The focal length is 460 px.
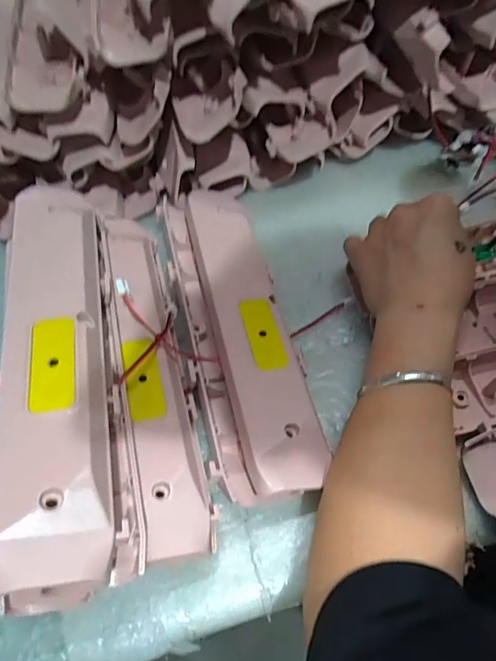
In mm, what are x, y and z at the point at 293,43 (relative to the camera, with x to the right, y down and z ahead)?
(34, -206, 377)

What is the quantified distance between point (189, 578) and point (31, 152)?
334 millimetres

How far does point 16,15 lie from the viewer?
0.39m

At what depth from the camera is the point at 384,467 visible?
0.23 metres

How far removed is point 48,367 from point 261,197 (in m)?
0.28

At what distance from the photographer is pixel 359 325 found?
0.36 meters

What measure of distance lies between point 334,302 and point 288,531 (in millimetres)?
183

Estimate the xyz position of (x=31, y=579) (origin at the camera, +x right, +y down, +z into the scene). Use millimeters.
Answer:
(-85, 98, 171)

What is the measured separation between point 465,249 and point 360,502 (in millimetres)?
180

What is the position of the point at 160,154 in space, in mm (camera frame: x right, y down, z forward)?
(-77, -152, 442)

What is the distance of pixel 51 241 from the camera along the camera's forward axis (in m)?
0.30

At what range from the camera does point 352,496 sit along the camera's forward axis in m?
0.23

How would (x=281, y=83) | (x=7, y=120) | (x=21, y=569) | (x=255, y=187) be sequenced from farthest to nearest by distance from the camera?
(x=255, y=187) > (x=281, y=83) > (x=7, y=120) > (x=21, y=569)

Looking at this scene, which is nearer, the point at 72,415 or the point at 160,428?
the point at 72,415

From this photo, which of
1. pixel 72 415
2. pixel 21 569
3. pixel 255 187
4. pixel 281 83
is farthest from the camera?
pixel 255 187

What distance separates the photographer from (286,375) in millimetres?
292

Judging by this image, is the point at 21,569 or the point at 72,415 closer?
the point at 21,569

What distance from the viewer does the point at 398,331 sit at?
0.28 m

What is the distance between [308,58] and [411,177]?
14.3 cm

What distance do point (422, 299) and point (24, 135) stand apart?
322 mm

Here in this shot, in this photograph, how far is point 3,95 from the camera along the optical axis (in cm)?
35.8

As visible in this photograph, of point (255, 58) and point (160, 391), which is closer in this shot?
point (160, 391)

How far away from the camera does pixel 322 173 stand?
0.47 metres
